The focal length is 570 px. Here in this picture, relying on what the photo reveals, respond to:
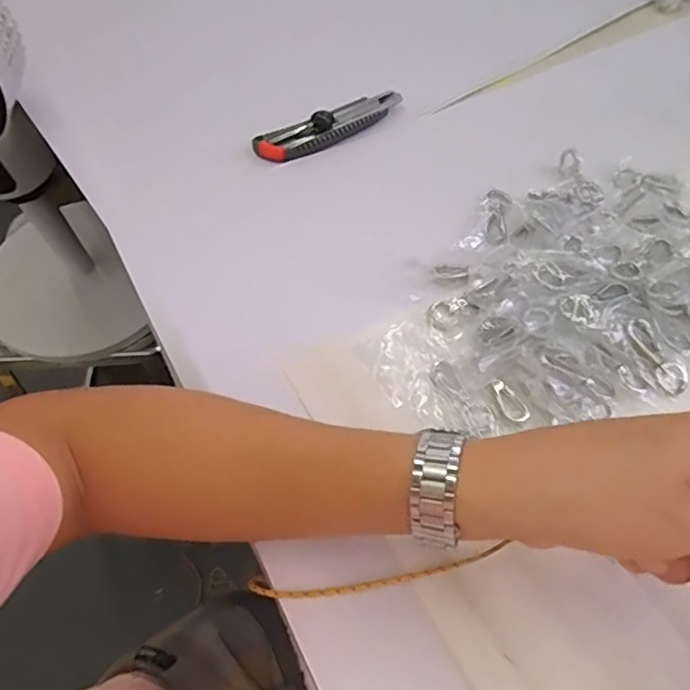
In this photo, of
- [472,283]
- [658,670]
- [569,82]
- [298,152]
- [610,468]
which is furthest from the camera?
[569,82]

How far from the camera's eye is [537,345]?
39.4 centimetres

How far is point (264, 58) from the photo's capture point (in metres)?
0.991

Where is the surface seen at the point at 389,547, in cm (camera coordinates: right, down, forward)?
(2.5, 11.5, 32.6)

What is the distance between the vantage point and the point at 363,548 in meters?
0.329

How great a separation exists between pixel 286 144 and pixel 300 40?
2.050 feet

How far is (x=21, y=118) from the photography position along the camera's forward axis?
22.51 inches

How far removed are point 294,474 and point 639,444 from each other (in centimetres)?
15.7

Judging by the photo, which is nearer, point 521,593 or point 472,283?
point 521,593

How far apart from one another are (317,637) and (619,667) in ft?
0.522

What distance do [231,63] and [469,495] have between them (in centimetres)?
94.4

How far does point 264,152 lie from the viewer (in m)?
0.520

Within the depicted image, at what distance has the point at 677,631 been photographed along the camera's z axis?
0.305 meters

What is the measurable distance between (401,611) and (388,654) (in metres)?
0.024

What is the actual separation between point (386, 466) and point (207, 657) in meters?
0.275

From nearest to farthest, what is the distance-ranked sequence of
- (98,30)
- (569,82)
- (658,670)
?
(658,670) < (569,82) < (98,30)

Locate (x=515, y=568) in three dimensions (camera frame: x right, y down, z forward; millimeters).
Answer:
(97, 126, 324)

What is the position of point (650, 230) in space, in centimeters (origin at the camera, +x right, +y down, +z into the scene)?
(24.1, -9.1, 45.3)

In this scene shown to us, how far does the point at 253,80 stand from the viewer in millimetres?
1012

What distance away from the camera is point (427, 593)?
321 mm

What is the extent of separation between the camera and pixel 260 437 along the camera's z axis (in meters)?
0.300

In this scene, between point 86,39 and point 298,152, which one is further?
point 86,39

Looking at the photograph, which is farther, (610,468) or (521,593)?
(521,593)
